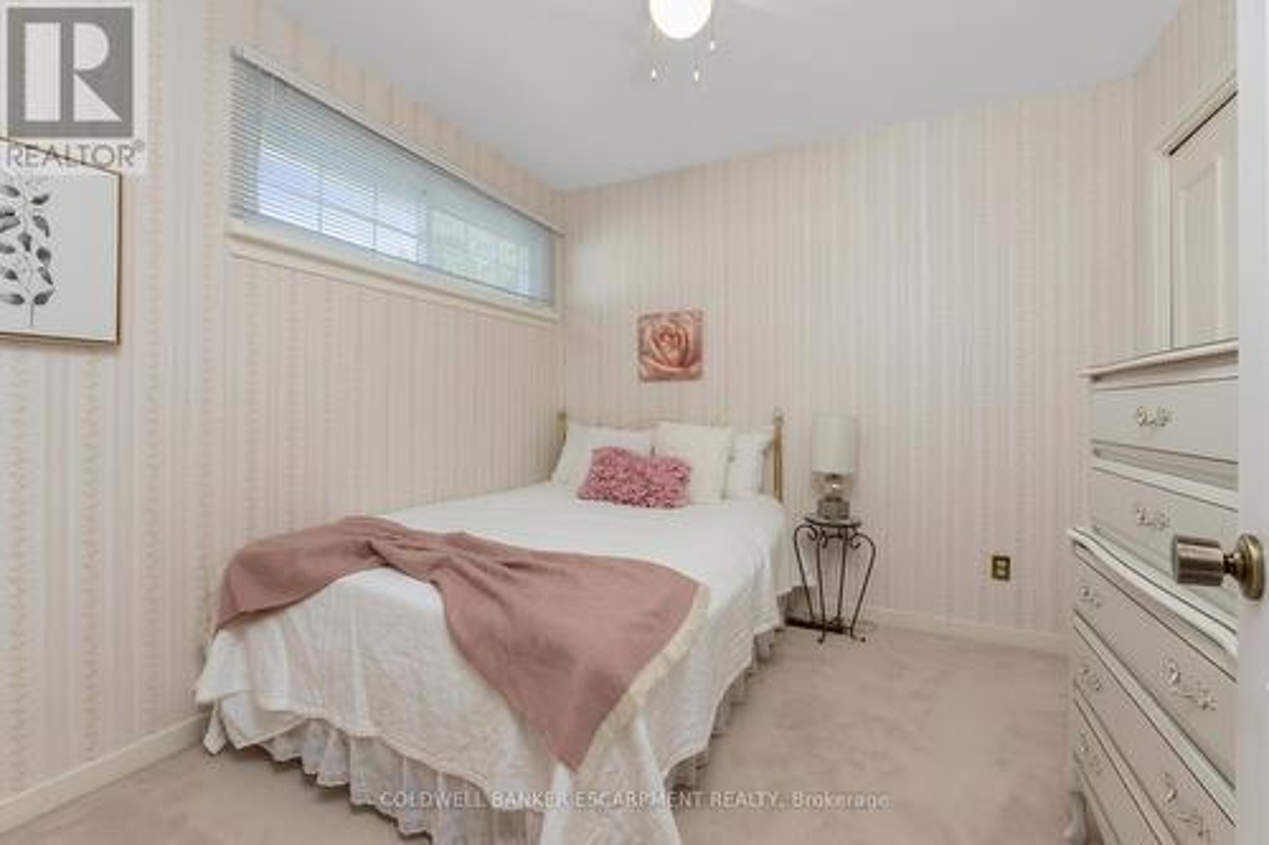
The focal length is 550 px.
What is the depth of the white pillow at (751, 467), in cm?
294.7
